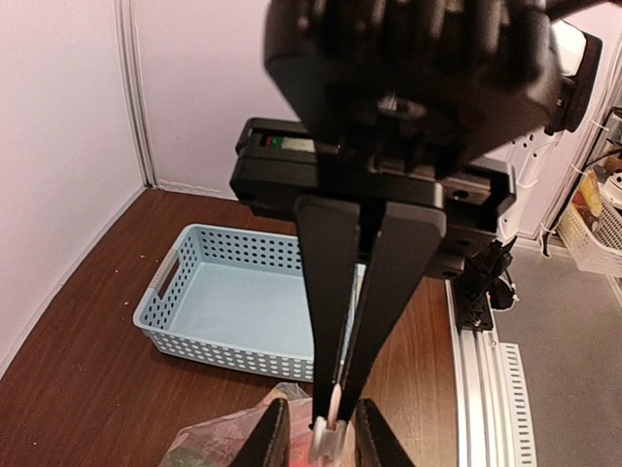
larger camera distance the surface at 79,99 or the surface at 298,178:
The surface at 79,99
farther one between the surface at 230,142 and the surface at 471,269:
The surface at 230,142
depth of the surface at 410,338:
485 millimetres
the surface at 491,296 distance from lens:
558 millimetres
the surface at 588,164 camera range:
538 millimetres
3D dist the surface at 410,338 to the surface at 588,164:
554 millimetres
